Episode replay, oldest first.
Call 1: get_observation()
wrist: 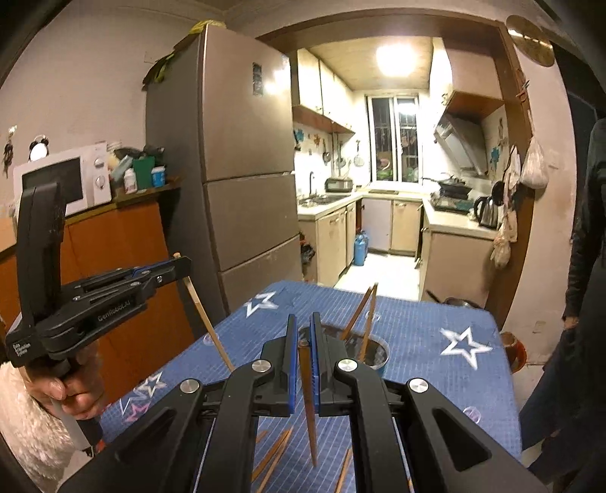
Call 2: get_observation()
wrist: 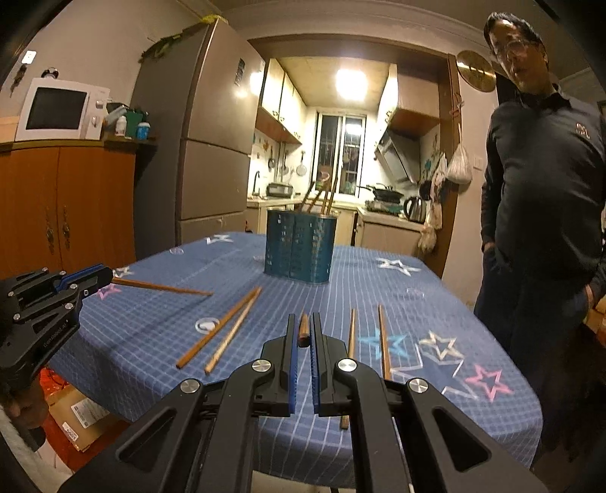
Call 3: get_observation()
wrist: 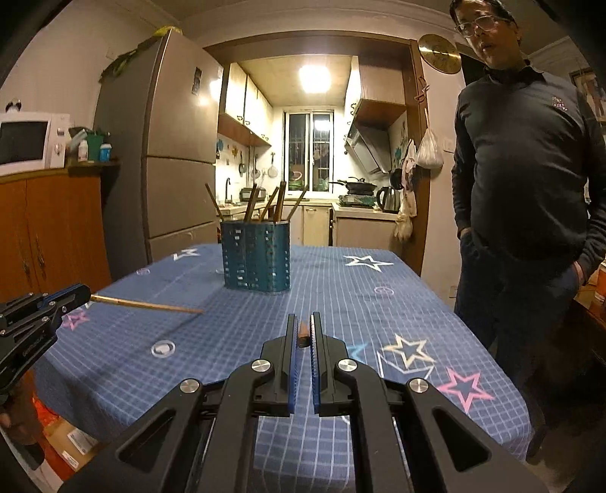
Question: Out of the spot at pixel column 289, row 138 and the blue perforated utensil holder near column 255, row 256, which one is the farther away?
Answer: The spot at pixel column 289, row 138.

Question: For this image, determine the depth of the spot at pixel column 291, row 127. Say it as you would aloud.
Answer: Three hundred thirty-one centimetres.

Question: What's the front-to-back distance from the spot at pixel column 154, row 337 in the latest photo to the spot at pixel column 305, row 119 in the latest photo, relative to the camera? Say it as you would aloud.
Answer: Two hundred ninety-seven centimetres.

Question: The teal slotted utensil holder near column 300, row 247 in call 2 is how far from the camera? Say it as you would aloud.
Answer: Forty-seven centimetres.

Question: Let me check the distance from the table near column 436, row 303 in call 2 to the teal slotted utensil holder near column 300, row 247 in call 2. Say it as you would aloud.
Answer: Thirty-one centimetres.

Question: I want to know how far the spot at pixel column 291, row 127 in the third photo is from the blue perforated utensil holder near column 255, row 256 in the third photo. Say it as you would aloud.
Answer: Three hundred fifty-four centimetres.

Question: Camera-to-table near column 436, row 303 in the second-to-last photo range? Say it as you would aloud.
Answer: Forty-two centimetres.

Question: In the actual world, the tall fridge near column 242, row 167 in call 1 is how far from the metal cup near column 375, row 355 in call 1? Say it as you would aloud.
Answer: Eighty-three centimetres.

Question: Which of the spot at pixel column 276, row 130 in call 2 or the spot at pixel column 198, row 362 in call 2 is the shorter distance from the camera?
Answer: The spot at pixel column 198, row 362 in call 2.

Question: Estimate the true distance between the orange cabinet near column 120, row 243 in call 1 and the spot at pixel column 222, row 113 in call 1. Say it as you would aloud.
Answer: Sixty-three centimetres.

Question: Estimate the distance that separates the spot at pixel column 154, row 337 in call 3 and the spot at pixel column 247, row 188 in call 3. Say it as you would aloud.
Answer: Three hundred fifteen centimetres.

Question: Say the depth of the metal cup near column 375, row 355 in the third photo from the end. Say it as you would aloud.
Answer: Thirty-three centimetres.

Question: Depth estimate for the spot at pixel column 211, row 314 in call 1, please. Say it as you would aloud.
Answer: One hundred two centimetres.

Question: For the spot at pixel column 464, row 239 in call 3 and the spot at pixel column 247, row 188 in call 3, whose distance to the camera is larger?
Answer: The spot at pixel column 247, row 188 in call 3.

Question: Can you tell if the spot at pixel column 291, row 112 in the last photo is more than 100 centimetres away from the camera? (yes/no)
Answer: Yes.

